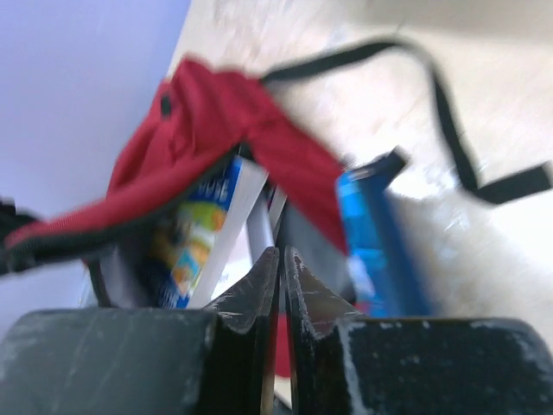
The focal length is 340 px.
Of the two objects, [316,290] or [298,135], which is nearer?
[316,290]

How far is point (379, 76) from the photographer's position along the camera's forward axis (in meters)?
0.396

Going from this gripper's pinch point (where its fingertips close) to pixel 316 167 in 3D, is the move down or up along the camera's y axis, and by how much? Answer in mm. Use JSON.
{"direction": "up", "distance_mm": 65}

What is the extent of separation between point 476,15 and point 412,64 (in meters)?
0.072

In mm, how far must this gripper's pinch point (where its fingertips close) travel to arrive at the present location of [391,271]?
134

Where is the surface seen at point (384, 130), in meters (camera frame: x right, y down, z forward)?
(0.115, -0.093, 0.384)

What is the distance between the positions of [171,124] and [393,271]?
0.247 meters

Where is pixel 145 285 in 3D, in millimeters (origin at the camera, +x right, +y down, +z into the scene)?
(-148, 78, 364)

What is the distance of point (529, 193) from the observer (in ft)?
0.984

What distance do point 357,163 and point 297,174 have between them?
0.322 feet

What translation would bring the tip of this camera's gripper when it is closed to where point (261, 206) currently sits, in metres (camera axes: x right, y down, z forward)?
(-0.022, -0.025, 0.213)

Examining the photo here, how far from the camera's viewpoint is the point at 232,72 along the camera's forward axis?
421 millimetres

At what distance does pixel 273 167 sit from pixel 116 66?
0.462 m

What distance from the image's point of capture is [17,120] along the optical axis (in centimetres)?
53.2

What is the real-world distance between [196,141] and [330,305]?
27.9 centimetres

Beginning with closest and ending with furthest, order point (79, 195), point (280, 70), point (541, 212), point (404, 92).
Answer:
point (541, 212), point (404, 92), point (280, 70), point (79, 195)

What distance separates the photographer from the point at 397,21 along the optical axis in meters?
0.391

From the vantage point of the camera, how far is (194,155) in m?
0.325

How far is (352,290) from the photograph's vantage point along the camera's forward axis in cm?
36.9

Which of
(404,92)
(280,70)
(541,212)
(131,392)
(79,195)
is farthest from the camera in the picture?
(79,195)

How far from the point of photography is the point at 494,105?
0.324 m

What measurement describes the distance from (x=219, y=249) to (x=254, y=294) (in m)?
0.258

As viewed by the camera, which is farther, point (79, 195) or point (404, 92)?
point (79, 195)

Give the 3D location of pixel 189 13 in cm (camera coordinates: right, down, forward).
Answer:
(-17.4, -37.0, 62.4)

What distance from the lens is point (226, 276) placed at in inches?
14.01

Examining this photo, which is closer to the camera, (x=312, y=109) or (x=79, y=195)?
(x=312, y=109)

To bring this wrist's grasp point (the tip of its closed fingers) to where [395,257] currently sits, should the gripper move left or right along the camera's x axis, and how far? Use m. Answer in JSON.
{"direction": "right", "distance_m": 0.086}
